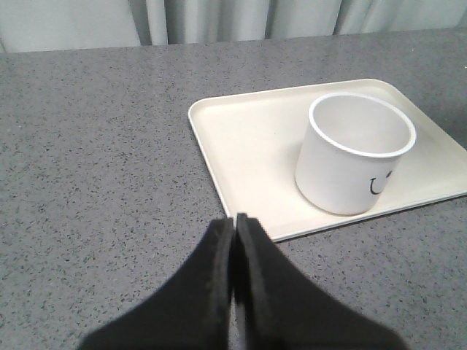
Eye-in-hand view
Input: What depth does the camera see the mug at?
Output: 0.371m.
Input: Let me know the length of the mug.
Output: 0.116m.
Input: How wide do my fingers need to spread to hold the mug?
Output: 0.080m.
